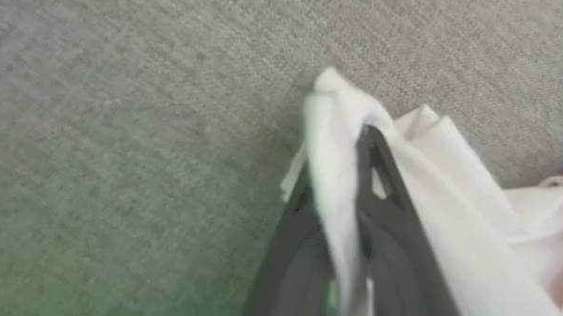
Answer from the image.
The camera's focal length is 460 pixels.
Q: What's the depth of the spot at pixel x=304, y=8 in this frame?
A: approx. 0.105 m
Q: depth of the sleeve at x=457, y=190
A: approx. 0.102 m
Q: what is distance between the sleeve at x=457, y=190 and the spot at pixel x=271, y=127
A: approx. 0.044 m
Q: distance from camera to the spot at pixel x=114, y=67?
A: approx. 0.090 m
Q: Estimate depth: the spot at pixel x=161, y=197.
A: approx. 0.091 m
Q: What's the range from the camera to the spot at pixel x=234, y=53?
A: approx. 0.098 m
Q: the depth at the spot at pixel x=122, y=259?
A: approx. 0.088 m
